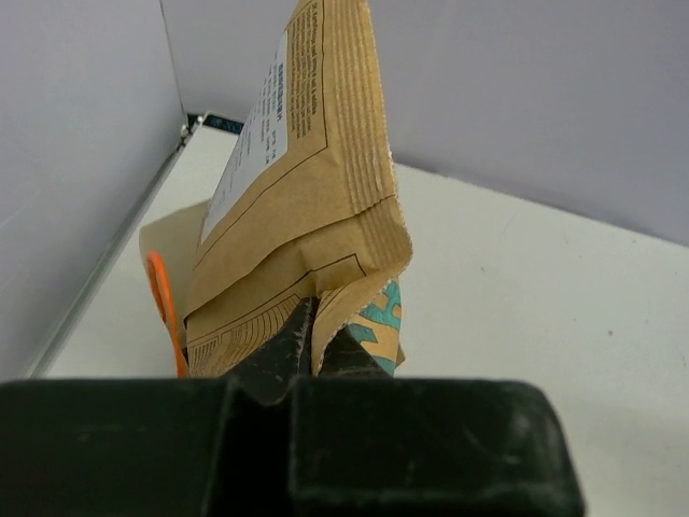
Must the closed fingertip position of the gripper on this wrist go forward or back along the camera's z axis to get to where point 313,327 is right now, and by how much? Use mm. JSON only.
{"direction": "back", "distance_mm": 35}

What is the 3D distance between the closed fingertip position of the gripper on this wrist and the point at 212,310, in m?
0.062

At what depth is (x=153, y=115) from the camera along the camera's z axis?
2.104 ft

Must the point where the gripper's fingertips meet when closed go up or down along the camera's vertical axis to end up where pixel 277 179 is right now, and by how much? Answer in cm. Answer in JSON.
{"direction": "up", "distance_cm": 4.6}

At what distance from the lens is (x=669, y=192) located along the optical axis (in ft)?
2.185

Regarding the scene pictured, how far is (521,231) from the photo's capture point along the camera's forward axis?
0.699 meters

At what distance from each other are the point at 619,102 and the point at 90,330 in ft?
2.466

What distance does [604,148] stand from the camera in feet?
2.059

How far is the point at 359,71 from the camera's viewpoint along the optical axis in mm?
123

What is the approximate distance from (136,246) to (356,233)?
21.37 inches

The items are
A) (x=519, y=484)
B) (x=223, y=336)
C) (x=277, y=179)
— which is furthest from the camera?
(x=223, y=336)

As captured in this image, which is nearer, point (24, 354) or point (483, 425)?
point (483, 425)

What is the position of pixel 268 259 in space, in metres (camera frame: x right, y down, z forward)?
(-0.025, -0.001, 0.154)

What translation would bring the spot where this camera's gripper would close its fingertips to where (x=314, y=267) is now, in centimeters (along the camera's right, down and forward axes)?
(-0.2, -1.5, -1.3)

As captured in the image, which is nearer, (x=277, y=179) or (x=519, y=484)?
(x=519, y=484)

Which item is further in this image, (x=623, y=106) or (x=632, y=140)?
(x=632, y=140)

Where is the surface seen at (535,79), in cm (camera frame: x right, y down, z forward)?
(26.8, -24.7, 56.4)

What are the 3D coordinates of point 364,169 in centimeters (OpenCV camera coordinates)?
(0.8, -2.7, 12.1)

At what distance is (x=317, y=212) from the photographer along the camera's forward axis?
5.27 inches

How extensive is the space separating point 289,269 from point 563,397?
1.807 ft

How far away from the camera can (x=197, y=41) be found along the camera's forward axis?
622mm

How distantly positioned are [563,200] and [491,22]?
35.3 centimetres

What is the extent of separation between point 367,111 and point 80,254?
1.819ft

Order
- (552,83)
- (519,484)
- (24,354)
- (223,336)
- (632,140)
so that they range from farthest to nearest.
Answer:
(632,140) > (552,83) > (24,354) > (223,336) > (519,484)

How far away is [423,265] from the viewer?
63.5cm

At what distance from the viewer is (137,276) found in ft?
1.849

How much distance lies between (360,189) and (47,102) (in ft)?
1.485
